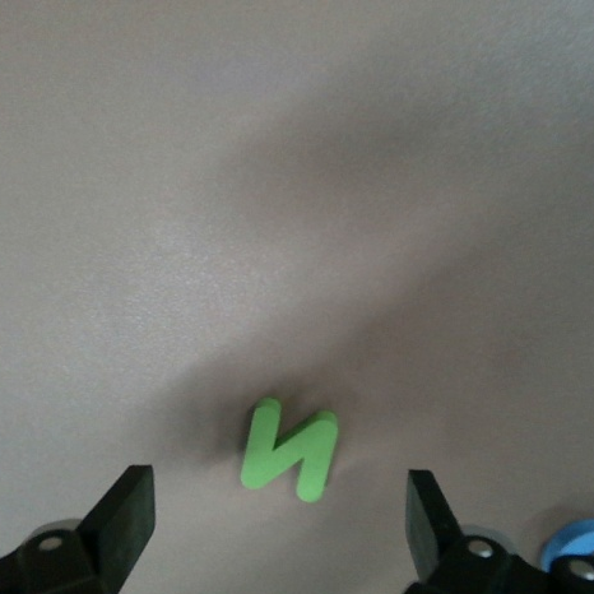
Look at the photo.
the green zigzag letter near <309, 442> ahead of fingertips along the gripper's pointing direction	0.8 cm
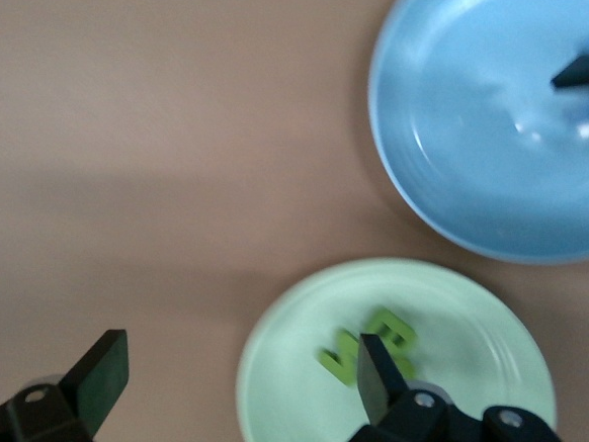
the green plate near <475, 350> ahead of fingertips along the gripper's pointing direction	8.9 cm
